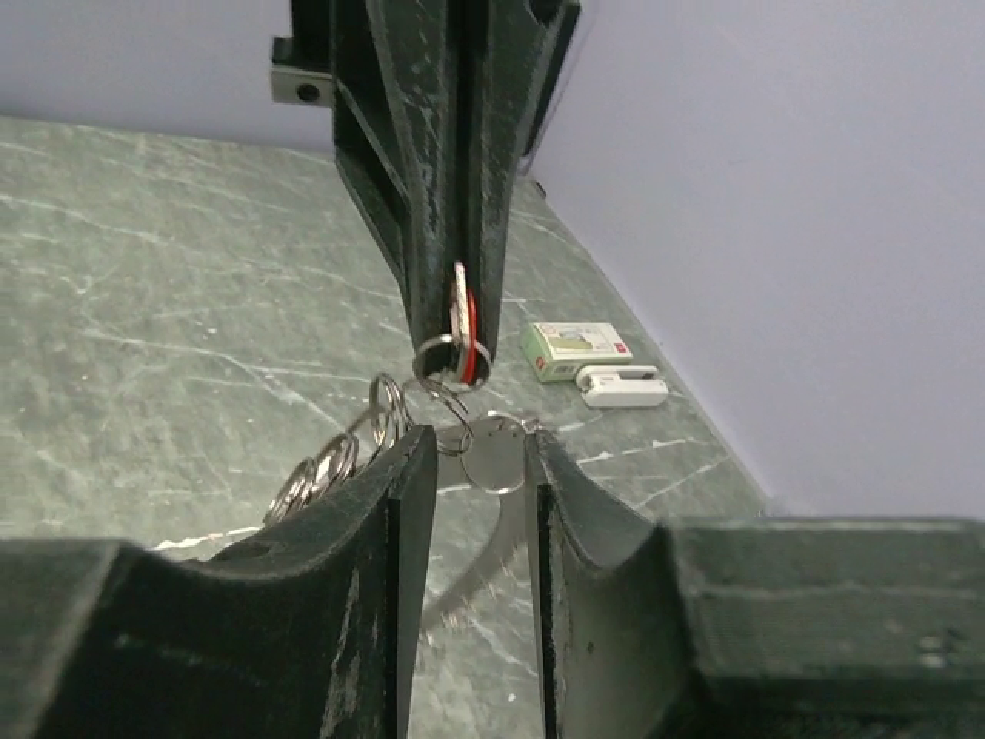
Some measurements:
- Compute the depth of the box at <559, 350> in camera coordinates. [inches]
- 24.5 inches
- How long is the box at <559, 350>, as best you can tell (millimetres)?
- 120 millimetres
